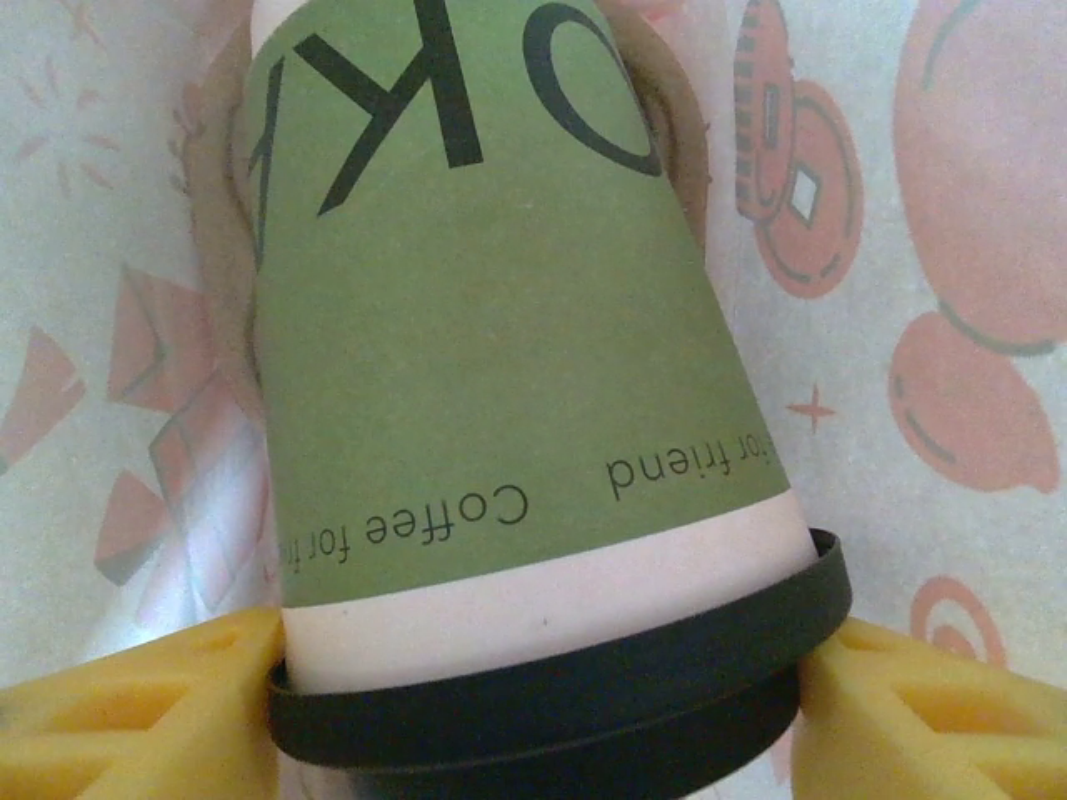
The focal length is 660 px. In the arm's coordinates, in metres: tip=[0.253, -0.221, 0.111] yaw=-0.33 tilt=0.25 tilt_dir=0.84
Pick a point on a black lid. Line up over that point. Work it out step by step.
Black lid: pixel (567, 684)
Where the gripper would land: (533, 644)
Gap right in the picture ≈ 0.001 m
Gap up in the picture ≈ 0.013 m (measured parallel to the ground, though from here the point appears below the landing spot)
Picture right, in the arm's axes = (cos(yaw), sin(yaw)) = (cos(-0.33), sin(-0.33)) = (0.946, -0.324)
Picture up, in the arm's axes = (-sin(yaw), cos(yaw)) = (0.324, 0.946)
Move = gap right × picture right + gap up × picture up = 0.001 × (0.946, -0.324) + 0.013 × (0.324, 0.946) = (0.005, 0.012) m
Target = tip + move = (0.253, -0.221) + (0.005, 0.012) = (0.258, -0.209) m
Length of the move = √(0.005² + 0.012²) = 0.013 m
Lined up to begin with (within 0.02 m)? 0.013 < 0.02, so yes
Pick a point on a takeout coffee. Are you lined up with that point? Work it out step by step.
Takeout coffee: pixel (502, 334)
Where the gripper would land: (533, 644)
Gap right in the picture ≈ -0.004 m
Gap up in the picture ≈ 0.045 m
Picture right, in the arm's axes = (cos(yaw), sin(yaw)) = (cos(-0.33), sin(-0.33)) = (0.946, -0.324)
Picture up, in the arm's axes = (-sin(yaw), cos(yaw)) = (0.324, 0.946)
Move = gap right × picture right + gap up × picture up = -0.004 × (0.946, -0.324) + 0.045 × (0.324, 0.946) = (0.011, 0.044) m
Target = tip + move = (0.253, -0.221) + (0.011, 0.044) = (0.264, -0.177) m
Length of the move = √(0.011² + 0.044²) = 0.045 m
Lined up (within 0.02 m)? 0.045 ≥ 0.02, so no
